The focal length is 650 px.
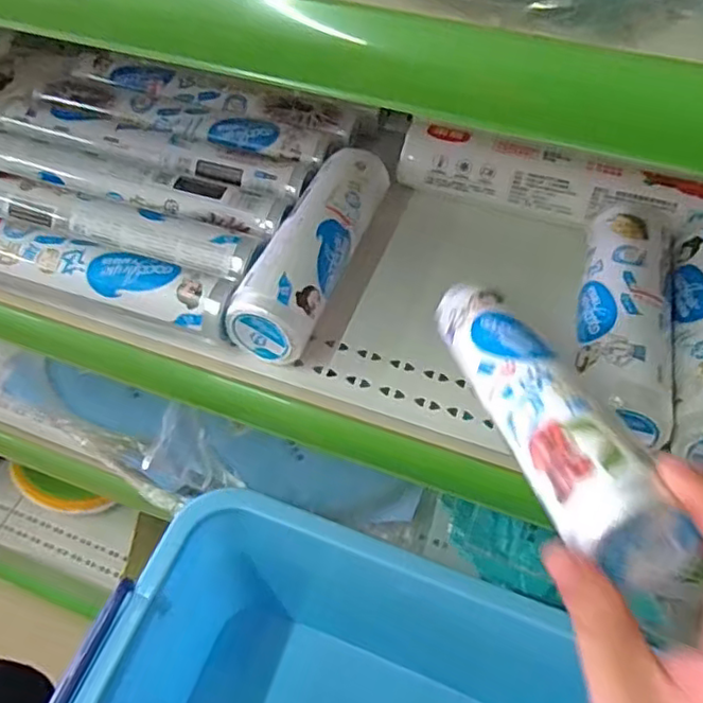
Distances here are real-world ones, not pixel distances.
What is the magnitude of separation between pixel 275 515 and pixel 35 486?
0.596 metres

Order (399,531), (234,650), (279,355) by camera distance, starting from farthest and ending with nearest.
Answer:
(234,650)
(399,531)
(279,355)

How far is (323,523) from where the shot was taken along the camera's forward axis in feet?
2.194

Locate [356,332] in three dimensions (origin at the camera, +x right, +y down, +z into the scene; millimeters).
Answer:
(3, -15, 490)

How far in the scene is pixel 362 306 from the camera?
0.505m

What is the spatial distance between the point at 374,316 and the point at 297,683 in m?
0.509

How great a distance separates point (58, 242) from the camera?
0.465 m

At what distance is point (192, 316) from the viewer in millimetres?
445

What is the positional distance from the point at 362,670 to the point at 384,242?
1.747 ft

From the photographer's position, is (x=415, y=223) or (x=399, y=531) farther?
(x=399, y=531)

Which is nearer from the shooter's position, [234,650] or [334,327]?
[334,327]

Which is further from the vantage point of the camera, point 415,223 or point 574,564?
point 415,223

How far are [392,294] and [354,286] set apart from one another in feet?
0.101

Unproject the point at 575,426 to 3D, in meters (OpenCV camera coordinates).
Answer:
(0.098, 0.032, 0.295)

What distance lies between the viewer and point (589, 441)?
28.6 centimetres

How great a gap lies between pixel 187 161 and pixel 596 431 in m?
0.400

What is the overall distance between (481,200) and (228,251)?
0.738ft

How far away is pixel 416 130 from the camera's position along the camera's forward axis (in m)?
0.560

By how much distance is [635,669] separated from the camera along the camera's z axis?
251 millimetres

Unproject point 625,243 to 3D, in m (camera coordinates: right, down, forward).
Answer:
(0.199, -0.080, 0.479)

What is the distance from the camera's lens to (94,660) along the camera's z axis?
0.550 metres

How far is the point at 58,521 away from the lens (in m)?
1.063

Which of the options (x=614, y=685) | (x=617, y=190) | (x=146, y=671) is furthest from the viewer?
(x=146, y=671)
